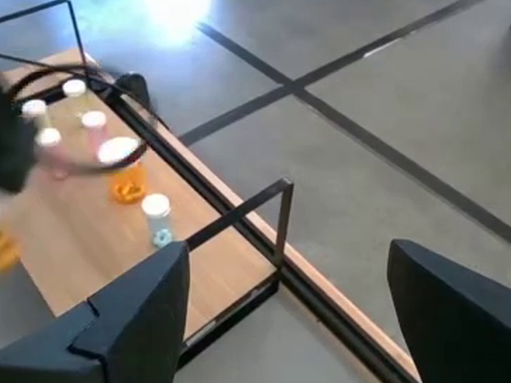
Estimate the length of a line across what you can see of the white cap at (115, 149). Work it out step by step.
Actual span ~ 5.3 cm
Opposite edges: (98, 158), (136, 139)
Span in the image = sqrt((136 - 98)**2 + (158 - 139)**2) = 42 px
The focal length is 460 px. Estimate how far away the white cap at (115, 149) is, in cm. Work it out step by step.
Depth = focal length * actual span / span in the image = 460 * 5.3 / 42 = 58.0 cm
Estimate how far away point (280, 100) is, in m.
2.10
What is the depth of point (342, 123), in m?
2.00
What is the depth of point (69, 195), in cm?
52.9
